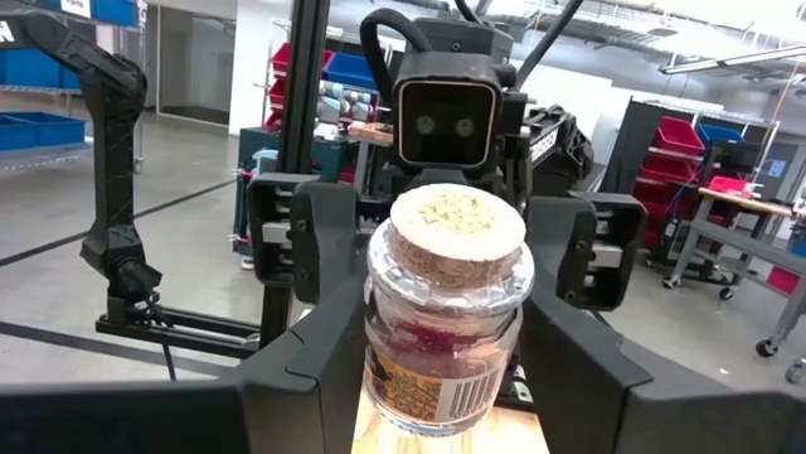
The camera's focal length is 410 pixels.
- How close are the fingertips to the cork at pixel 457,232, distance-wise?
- 0.027 metres
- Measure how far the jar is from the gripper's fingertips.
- 0.024 metres
